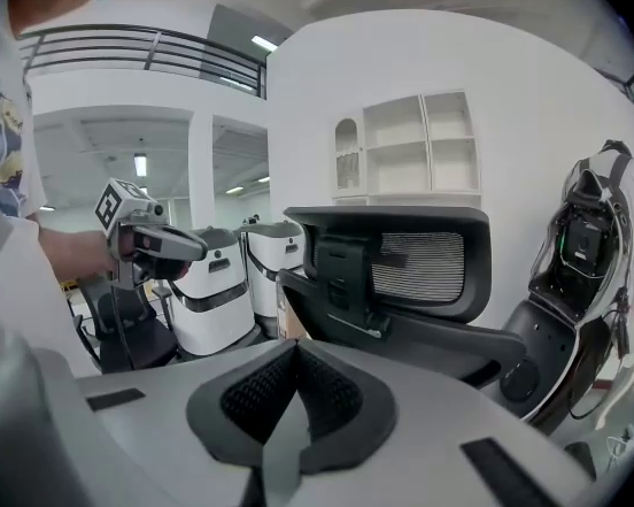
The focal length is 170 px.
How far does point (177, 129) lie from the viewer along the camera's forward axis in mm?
1847

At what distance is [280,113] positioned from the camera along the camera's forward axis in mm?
1874

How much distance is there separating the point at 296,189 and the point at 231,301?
4.633 ft

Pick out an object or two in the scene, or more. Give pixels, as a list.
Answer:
- chair (414, 266)

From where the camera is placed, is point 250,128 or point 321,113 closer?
point 321,113

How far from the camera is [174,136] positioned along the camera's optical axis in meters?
1.991

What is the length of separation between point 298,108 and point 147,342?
258.9 cm

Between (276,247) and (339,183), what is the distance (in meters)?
0.761

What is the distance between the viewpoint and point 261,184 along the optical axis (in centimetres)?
424.7

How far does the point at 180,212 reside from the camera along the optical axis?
178.37 inches

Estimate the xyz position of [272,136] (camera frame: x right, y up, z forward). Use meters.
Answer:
(-0.576, 1.608, 2.077)

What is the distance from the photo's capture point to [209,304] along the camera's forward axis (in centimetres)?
102.1

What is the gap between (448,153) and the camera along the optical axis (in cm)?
97.1

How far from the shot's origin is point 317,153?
1.636 m

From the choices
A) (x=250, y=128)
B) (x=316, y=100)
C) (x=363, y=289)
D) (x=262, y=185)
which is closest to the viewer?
(x=363, y=289)

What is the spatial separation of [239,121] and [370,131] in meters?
1.710

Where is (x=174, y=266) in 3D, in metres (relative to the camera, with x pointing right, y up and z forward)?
(-0.221, -0.019, 0.219)

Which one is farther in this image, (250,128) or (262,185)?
(262,185)
